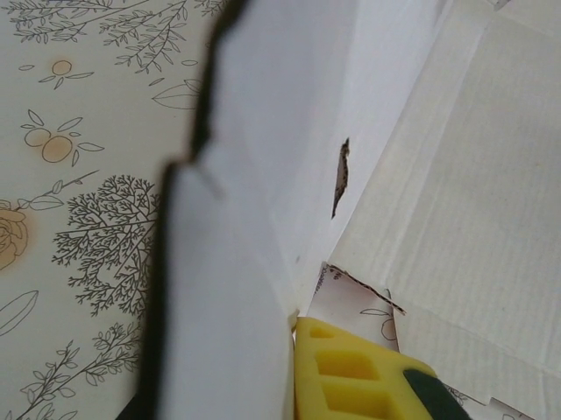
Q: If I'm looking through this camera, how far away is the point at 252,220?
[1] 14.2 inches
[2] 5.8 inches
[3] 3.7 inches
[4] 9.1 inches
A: 2
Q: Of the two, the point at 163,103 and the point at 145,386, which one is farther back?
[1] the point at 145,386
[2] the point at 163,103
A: 2
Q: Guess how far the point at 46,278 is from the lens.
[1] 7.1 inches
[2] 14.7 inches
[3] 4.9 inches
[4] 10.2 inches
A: 3
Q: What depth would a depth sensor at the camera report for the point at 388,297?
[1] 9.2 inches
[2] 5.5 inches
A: 2
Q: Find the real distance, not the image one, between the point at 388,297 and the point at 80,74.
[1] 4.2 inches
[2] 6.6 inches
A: 2
